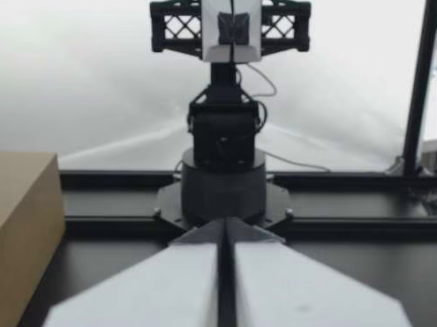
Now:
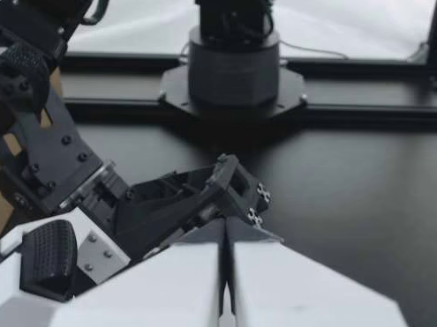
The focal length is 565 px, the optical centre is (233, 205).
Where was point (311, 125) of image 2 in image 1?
[298, 238]
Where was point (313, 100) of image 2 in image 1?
[299, 214]
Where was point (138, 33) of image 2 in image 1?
[134, 150]
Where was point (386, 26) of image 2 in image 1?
[364, 140]
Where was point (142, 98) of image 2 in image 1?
[138, 214]
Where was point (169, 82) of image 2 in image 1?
[163, 199]
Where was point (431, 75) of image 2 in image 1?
[408, 186]
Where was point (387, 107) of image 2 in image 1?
[368, 219]
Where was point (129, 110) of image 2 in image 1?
[126, 227]
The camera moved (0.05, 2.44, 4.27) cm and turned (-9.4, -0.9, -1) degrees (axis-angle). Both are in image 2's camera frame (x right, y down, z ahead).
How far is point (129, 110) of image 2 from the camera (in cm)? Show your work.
In image 1: (126, 227)
Lens distortion: small
Without the rotation = (126, 227) rotated by (9.4, 0.9, 1) degrees = (135, 132)
Parallax in y = 132 - 110 = 22 px
Pixels from centre = 132 - 205 = -73 px
Depth = (focal length · move down - pixels from centre · move ahead) / parallax = (565 · 2.44 - (-73) · 4.27) / 22 = (1378.6 - (-311.71)) / 22 = 1690.31 / 22 = 76.8 cm
